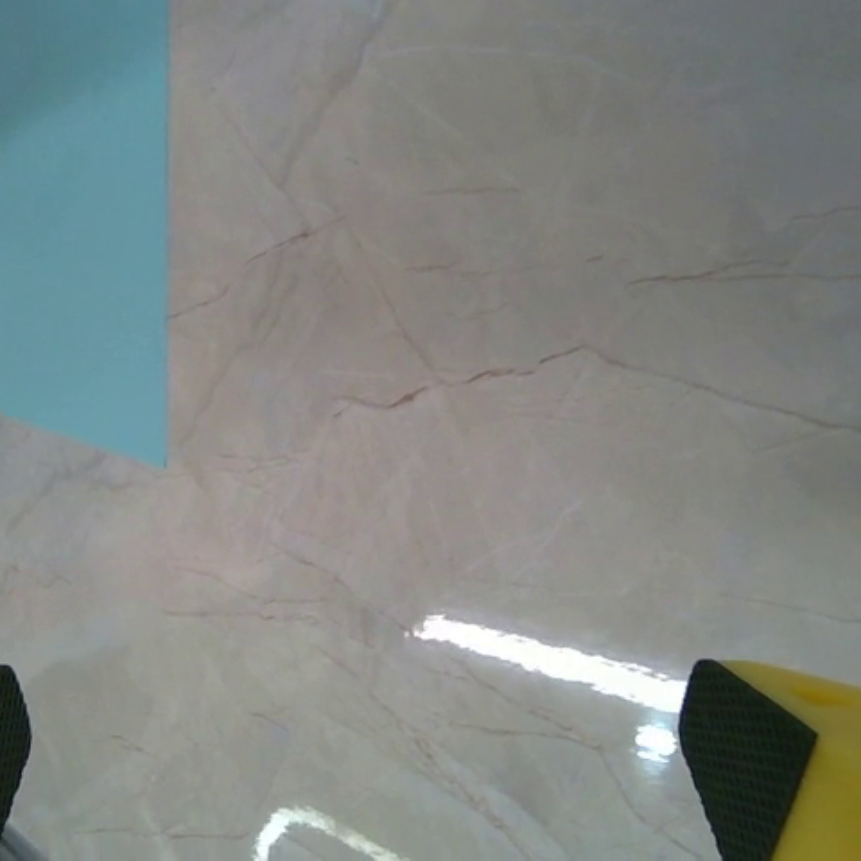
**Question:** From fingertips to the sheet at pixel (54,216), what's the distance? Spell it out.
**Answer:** Twenty-four centimetres

